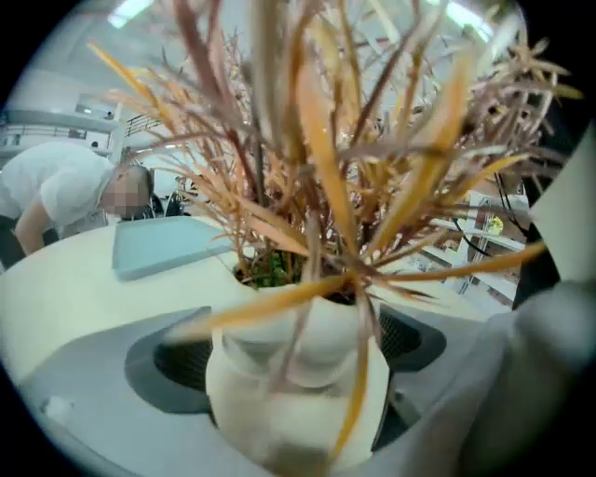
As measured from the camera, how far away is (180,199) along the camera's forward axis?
88.3 cm
